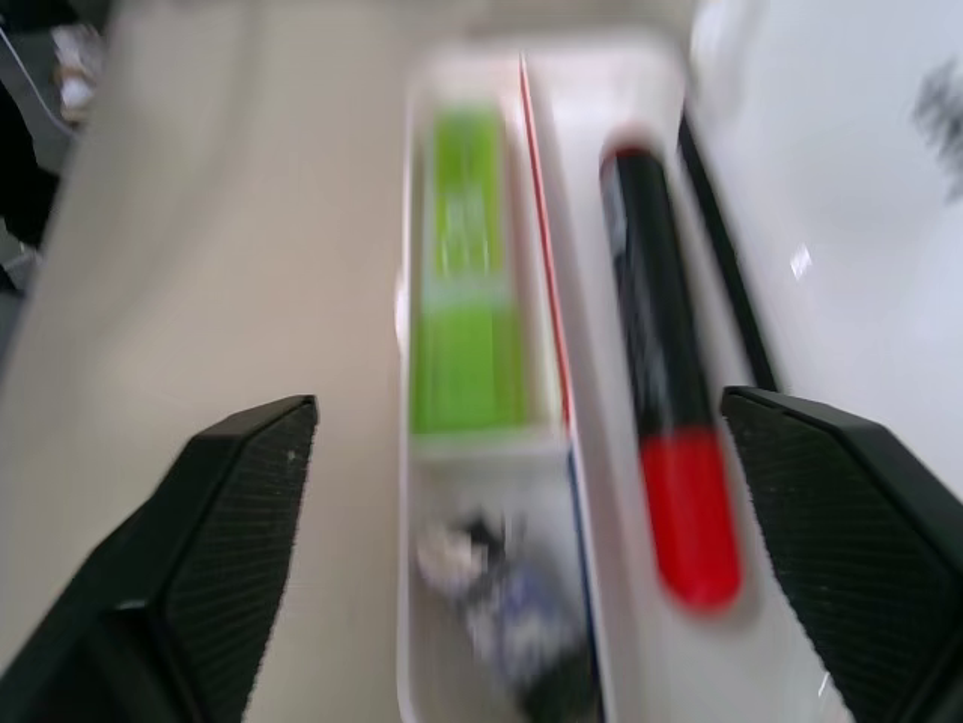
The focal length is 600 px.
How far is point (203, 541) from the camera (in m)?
0.062
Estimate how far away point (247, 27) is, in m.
0.257
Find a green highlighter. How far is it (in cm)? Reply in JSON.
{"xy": [470, 387], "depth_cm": 14.6}
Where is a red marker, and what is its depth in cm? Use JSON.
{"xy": [680, 452], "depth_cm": 13.5}
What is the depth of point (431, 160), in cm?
18.4
